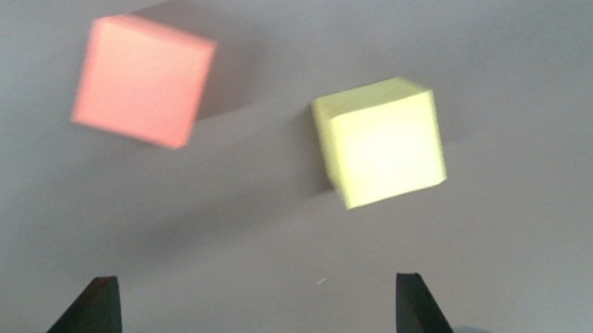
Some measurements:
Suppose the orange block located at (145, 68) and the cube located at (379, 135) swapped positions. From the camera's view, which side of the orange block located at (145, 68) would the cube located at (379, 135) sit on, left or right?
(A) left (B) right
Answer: (A)
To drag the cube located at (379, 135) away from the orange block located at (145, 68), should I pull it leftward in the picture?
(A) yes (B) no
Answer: (B)
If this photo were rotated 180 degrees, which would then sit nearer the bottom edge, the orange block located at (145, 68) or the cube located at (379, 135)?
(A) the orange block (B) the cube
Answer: (A)
